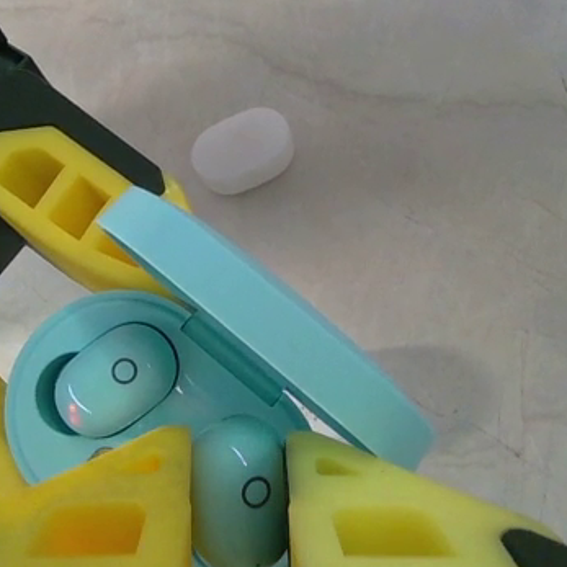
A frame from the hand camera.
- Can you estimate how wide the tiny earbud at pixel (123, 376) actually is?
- About 1.5 centimeters, judging by the image.
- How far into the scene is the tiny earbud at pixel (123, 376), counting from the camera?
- The camera is 10.5 centimeters from the tiny earbud at pixel (123, 376).
